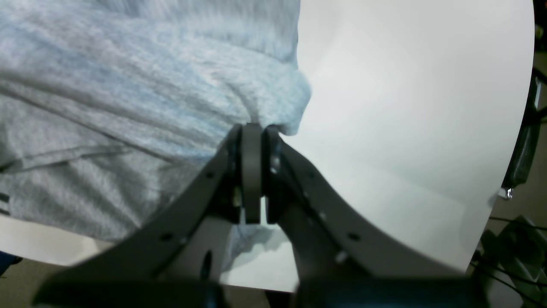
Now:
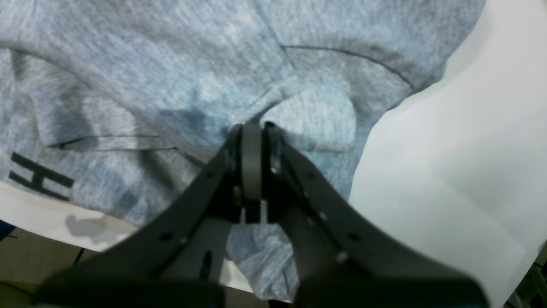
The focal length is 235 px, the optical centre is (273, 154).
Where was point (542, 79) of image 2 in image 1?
[402, 55]
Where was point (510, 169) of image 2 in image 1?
[406, 133]
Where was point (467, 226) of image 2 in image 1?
[387, 190]
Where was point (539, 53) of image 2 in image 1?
[391, 36]
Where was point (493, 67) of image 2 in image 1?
[354, 54]
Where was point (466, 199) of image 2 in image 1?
[376, 166]
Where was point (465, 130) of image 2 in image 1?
[350, 108]
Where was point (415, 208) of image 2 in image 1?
[331, 182]
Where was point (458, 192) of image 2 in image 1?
[366, 161]
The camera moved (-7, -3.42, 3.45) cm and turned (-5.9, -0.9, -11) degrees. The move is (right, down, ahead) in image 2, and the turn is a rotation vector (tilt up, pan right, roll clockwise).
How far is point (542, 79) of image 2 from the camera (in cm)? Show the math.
Match in image 1: (402, 55)
Lens distortion: too large to triangulate
Depth ~ 19.1 cm
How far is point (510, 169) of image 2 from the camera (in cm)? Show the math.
Match in image 1: (406, 133)
Lens distortion: small
With the camera's turn undone = (406, 133) rotated by (5.9, 0.9, 11) degrees = (416, 135)
Shift in x = 416 - 510 = -94 px
Pixels from centre = 416 - 273 = 143 px
Depth = (focal length * move right - pixels from centre * move ahead) / shift = (235 * (-7) - 143 * 3.45) / (-94) = (-1645 - 493.35) / (-94) = -2138.35 / (-94) = 22.7 cm
